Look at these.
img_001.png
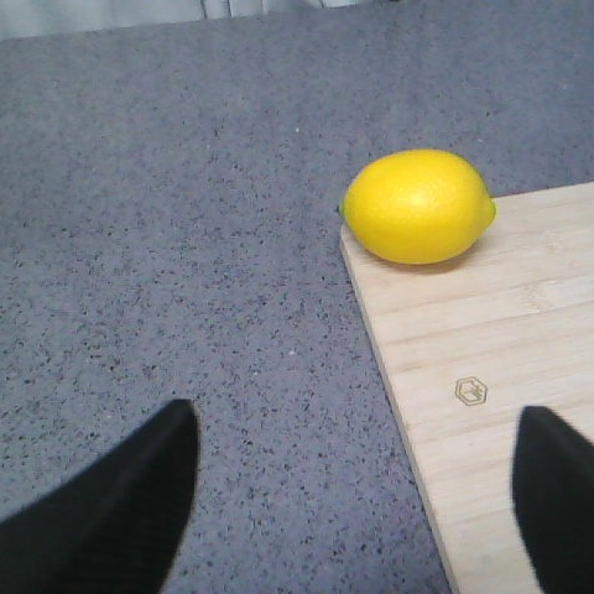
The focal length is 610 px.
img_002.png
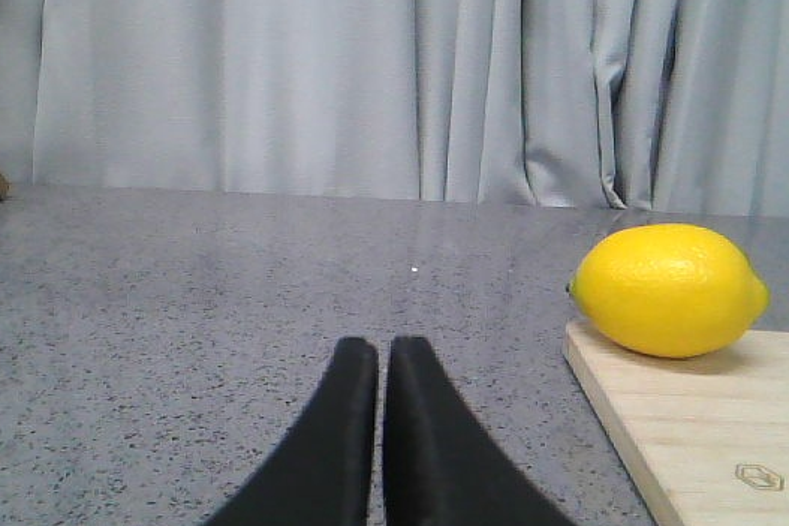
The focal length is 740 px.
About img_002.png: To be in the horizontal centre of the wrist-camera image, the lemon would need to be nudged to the left.
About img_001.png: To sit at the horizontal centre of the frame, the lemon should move left.
